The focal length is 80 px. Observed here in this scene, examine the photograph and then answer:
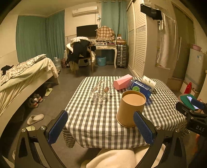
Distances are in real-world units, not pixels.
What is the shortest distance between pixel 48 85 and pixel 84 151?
154.1 centimetres

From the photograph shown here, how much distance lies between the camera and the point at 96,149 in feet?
1.811

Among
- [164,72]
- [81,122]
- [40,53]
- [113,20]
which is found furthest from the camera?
[40,53]

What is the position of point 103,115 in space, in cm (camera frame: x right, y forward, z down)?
(1.1, 27.0, 9.4)

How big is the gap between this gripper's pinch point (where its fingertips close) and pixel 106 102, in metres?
0.200

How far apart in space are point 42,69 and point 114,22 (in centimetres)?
247.9

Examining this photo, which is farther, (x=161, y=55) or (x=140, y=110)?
(x=161, y=55)

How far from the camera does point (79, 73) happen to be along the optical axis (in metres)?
2.038

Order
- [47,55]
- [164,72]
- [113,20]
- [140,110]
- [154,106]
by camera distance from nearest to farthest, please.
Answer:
[140,110], [154,106], [164,72], [113,20], [47,55]

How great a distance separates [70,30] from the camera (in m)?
2.223

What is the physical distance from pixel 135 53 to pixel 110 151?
77.20 inches

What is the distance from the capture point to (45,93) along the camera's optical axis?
1231 mm

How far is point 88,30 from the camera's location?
213.0 centimetres

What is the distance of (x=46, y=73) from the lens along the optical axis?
3.792 feet

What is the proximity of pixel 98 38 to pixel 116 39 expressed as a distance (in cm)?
58.6

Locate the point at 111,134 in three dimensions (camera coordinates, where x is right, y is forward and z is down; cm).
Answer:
(3.2, 21.0, 13.9)

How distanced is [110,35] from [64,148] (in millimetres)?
2789

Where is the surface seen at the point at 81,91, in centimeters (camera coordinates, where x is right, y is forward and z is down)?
(-9.9, 40.4, 1.4)

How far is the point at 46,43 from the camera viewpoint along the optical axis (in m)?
2.450

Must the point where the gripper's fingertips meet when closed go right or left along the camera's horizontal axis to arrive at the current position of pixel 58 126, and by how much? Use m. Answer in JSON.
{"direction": "left", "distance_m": 0.047}

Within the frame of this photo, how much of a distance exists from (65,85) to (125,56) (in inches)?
71.43

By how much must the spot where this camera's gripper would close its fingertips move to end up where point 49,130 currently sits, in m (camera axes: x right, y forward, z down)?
(-0.050, -0.072, 0.007)

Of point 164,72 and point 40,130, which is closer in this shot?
point 40,130

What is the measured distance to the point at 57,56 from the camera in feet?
9.335

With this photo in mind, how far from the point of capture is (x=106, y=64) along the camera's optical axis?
2664 mm

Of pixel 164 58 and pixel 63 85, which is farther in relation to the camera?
pixel 63 85

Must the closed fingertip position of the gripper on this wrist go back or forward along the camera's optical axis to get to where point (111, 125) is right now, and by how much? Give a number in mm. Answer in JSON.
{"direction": "forward", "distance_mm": 101}
